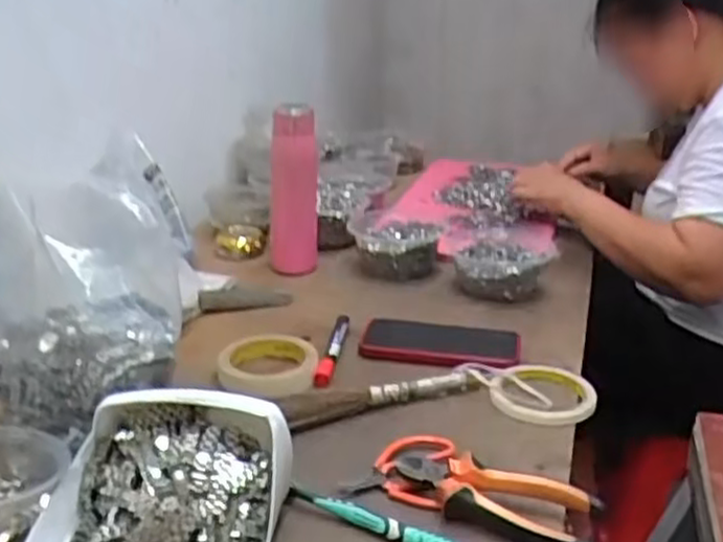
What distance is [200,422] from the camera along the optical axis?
560mm

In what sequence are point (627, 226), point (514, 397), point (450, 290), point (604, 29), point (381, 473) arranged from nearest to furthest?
point (381, 473)
point (514, 397)
point (450, 290)
point (627, 226)
point (604, 29)

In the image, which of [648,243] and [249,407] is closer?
[249,407]

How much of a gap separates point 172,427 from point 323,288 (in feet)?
1.449

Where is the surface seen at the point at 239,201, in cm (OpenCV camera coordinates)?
(-20.1, -11.4, 126.4)

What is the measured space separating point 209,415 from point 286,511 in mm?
90

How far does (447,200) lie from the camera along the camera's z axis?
1.360 meters

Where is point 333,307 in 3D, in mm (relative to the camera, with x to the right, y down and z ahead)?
(-34, 43, 922)

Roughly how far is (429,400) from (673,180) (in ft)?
1.970

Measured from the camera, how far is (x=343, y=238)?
110.3 centimetres

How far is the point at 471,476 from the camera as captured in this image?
0.572 m

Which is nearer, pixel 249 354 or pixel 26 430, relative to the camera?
pixel 26 430

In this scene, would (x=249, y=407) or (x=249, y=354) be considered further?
(x=249, y=354)

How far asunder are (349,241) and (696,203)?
1.554ft

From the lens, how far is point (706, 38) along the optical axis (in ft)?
3.956

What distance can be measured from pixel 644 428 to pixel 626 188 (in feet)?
1.613

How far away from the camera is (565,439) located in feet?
2.165

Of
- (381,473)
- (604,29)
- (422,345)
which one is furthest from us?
(604,29)

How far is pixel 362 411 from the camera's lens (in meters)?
0.702

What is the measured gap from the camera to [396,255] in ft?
3.323

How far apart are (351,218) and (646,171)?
679mm

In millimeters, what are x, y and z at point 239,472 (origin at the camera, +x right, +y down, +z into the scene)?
(-84, 139, 530)

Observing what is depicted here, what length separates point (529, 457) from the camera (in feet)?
2.099
